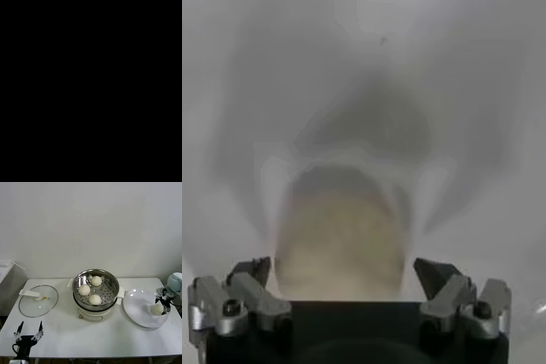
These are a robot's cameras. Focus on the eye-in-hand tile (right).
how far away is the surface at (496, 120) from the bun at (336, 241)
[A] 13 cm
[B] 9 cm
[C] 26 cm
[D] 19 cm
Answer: [A]
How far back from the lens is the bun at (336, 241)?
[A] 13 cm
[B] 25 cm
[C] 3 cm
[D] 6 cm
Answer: [B]
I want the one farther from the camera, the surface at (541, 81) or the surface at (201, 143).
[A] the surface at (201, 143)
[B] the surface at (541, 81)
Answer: [B]
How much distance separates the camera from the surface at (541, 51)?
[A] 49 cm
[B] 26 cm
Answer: [B]
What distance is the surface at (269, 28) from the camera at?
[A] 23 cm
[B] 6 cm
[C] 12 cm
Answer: [A]
